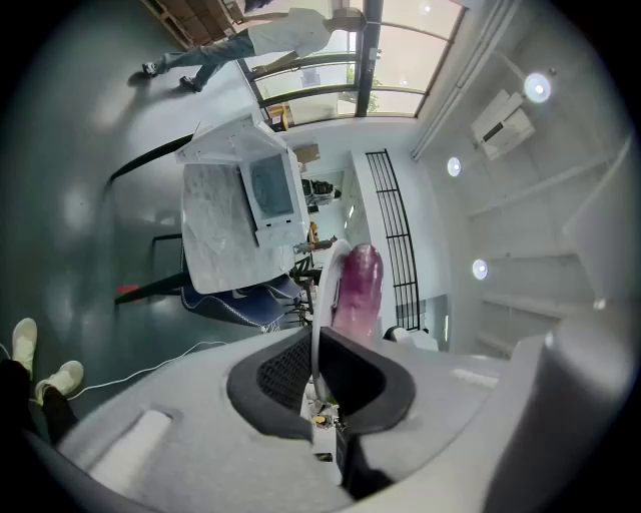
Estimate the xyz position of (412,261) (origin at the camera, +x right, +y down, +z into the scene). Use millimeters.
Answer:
(2854, 173, 4217)

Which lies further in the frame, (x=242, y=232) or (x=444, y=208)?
(x=444, y=208)

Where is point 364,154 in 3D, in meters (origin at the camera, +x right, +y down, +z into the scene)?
(1.508, -3.400, 4.433)

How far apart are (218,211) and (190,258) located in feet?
0.679

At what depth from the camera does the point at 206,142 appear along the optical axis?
0.253m

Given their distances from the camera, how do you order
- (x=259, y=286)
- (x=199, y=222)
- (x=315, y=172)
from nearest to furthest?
(x=199, y=222), (x=259, y=286), (x=315, y=172)

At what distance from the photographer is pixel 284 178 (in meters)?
0.621

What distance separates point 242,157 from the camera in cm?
49.7

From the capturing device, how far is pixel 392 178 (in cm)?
433.6

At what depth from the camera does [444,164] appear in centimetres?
350.7

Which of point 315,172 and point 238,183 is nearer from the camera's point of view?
point 238,183

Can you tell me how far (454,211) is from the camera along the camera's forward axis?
12.085ft

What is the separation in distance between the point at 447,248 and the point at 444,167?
2622mm

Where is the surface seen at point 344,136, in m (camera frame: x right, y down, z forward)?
(0.728, -3.505, 3.750)

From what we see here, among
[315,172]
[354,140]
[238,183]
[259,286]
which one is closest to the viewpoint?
[238,183]

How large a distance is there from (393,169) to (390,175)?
0.280 m

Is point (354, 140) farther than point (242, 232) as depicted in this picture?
Yes

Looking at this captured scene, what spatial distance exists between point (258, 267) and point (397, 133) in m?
5.488

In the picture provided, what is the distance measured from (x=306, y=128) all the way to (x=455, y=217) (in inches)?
201.41

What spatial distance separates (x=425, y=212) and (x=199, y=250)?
18.201 feet

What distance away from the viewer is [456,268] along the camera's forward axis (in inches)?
152.60

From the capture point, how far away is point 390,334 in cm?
15.6

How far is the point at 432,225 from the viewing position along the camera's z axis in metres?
4.171
